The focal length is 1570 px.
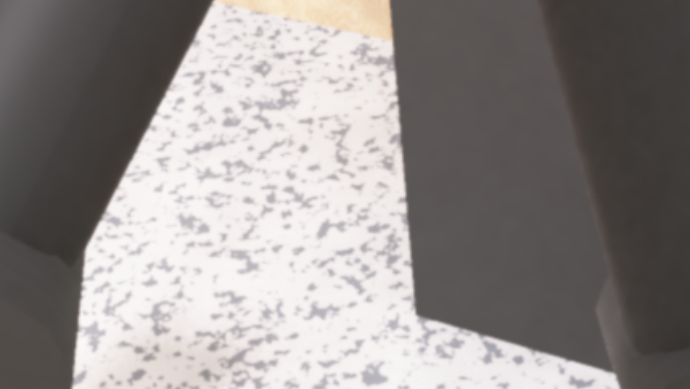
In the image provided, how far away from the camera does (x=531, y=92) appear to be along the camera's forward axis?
689 millimetres

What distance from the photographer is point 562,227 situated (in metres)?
0.72

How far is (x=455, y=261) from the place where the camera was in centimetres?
77.4

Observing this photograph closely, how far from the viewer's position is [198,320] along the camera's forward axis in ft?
2.71

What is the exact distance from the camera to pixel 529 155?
2.330 feet

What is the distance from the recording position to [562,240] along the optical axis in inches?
28.74

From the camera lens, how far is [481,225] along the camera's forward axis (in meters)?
0.75

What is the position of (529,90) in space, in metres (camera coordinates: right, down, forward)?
(0.082, -0.046, 0.689)

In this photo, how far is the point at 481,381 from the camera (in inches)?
30.28

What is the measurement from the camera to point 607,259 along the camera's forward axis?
54.6 centimetres

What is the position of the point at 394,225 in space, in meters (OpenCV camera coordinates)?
(0.028, 0.018, 0.876)
